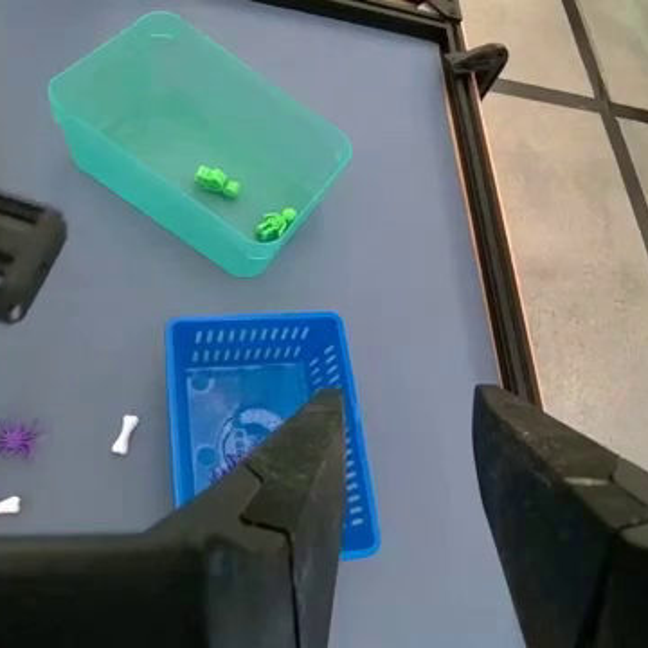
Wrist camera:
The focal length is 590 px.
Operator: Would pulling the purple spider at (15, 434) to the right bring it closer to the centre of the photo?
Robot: yes
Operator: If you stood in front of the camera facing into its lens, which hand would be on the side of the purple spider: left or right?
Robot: right
